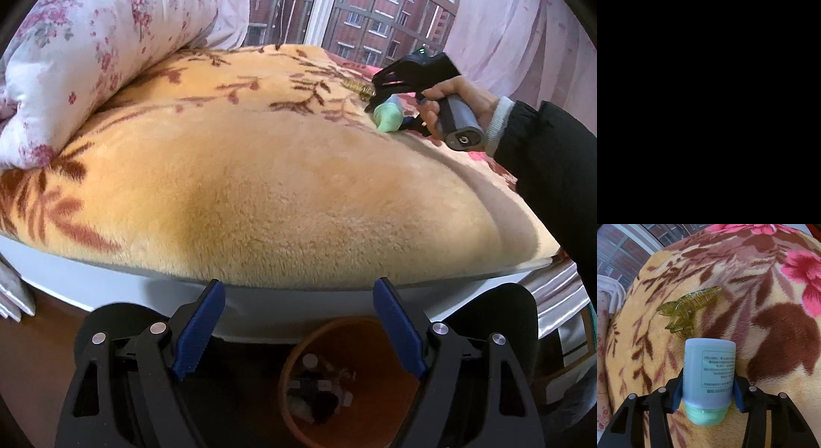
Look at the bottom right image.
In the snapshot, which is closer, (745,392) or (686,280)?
(745,392)

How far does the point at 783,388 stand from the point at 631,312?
362 millimetres

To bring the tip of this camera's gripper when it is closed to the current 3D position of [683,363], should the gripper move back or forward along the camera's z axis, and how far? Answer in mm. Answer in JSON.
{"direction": "back", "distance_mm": 38}

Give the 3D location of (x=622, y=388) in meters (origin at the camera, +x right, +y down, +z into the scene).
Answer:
(-0.216, 0.125, 0.171)

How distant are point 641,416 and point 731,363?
86 mm

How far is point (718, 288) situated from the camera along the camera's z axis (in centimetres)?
12.9

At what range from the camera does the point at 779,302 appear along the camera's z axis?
10.1cm

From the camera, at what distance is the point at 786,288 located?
10.0 centimetres

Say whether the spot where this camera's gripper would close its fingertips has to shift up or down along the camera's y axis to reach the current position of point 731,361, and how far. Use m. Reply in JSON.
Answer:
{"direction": "up", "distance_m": 0.024}

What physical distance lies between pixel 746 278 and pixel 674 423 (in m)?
0.230

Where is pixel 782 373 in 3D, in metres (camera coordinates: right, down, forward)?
(0.075, 0.036, 0.084)

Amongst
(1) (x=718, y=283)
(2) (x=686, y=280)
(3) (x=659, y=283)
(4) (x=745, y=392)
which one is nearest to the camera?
(4) (x=745, y=392)

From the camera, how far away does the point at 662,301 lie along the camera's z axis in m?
0.181

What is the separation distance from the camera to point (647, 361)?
15.1 centimetres

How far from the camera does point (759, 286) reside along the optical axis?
0.115 metres

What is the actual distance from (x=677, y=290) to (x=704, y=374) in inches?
6.31

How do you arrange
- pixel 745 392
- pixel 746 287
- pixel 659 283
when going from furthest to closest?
1. pixel 659 283
2. pixel 746 287
3. pixel 745 392

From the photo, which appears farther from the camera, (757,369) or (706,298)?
(706,298)

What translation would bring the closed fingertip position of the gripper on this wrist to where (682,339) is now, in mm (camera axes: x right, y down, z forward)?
(-34, -42, 9)

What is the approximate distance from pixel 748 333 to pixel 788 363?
55 mm

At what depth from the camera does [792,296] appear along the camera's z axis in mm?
95

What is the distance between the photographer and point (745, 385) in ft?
0.257

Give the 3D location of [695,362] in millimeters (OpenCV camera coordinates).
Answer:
(-10, 20, 79)

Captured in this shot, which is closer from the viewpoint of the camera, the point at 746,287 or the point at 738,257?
the point at 746,287

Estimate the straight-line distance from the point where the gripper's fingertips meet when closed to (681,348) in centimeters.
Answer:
4.6

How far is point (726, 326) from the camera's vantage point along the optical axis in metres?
0.118

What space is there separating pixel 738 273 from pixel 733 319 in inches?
3.11
